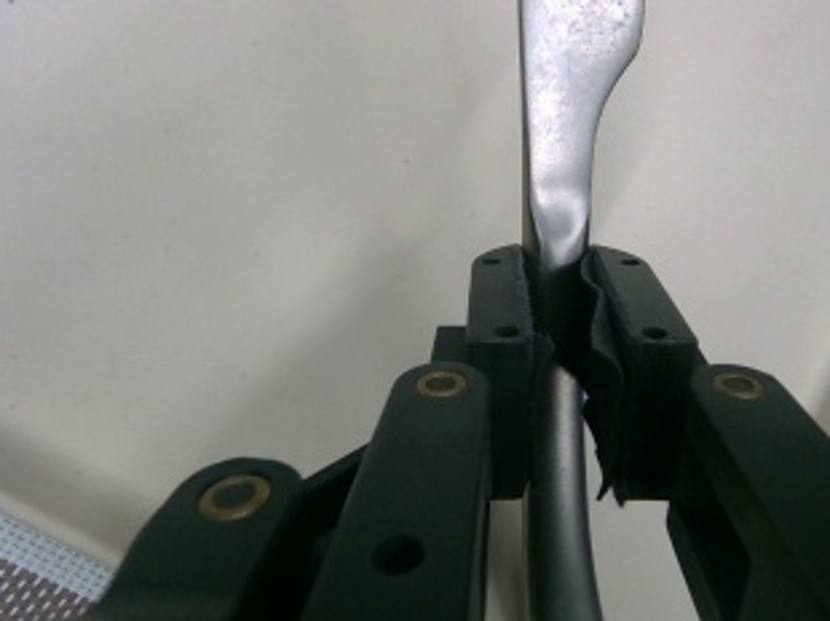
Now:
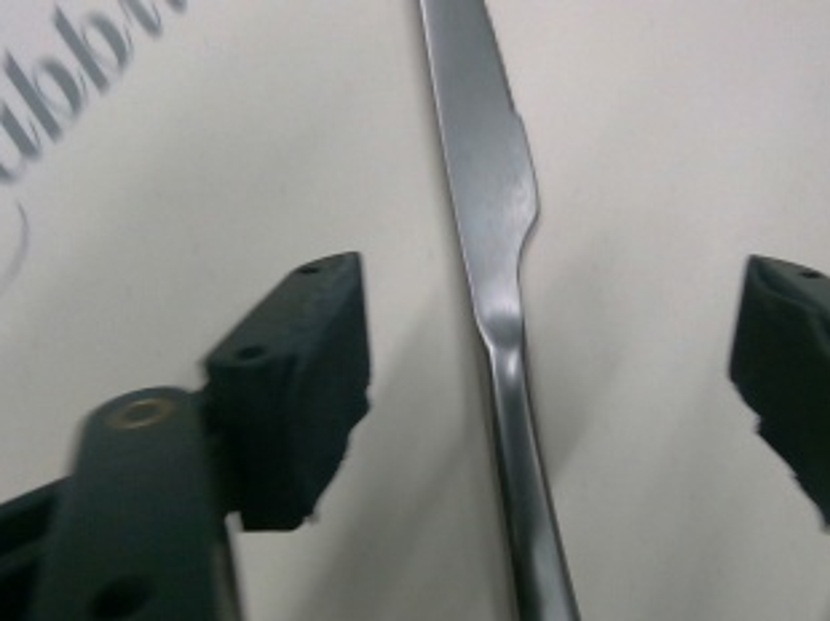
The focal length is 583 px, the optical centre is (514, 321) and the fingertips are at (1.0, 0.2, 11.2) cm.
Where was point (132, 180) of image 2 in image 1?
[96, 51]
